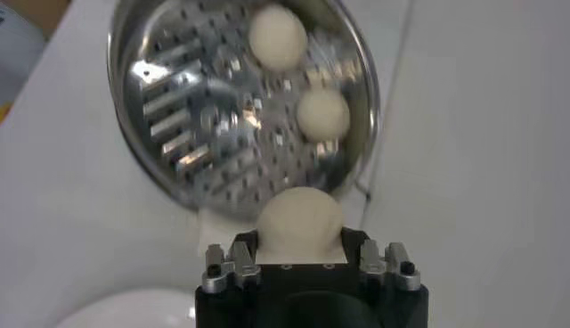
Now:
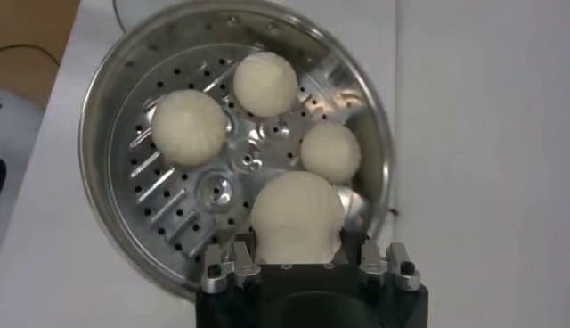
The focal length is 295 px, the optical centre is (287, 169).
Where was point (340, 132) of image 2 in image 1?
[336, 98]
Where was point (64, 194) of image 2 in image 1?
[63, 102]
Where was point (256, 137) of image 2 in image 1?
[260, 85]
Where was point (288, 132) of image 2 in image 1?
[289, 86]
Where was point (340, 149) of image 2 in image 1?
[333, 112]
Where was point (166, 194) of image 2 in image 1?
[170, 112]
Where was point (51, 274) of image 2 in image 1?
[36, 173]
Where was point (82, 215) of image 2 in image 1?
[77, 126]
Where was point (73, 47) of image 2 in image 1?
out of view
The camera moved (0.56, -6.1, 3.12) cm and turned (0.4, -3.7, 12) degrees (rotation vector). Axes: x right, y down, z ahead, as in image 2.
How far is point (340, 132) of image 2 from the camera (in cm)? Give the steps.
Match in image 1: (336, 98)
Lens distortion: small
With the camera's turn undone = (336, 98) rotated by (-0.4, 3.7, -12) degrees = (340, 89)
Shift in y = 89 - 132 = -43 px
Pixels from centre = 89 - 169 = -80 px
Depth = (focal length * move down - pixels from centre * move ahead) / shift = (295 * (-6.1) - (-80) * 3.12) / (-43) = (-1799.5 - (-249.6)) / (-43) = -1549.9 / (-43) = 36.0 cm
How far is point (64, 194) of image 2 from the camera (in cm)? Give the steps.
Match in image 1: (63, 102)
Lens distortion: small
With the camera's turn undone = (63, 102) rotated by (-0.4, 3.7, -12) degrees = (84, 151)
Shift in y = 151 - 194 = -43 px
Pixels from centre = 151 - 169 = -18 px
Depth = (focal length * move down - pixels from centre * move ahead) / shift = (295 * (-6.1) - (-18) * 3.12) / (-43) = (-1799.5 - (-56.16)) / (-43) = -1743.34 / (-43) = 40.5 cm
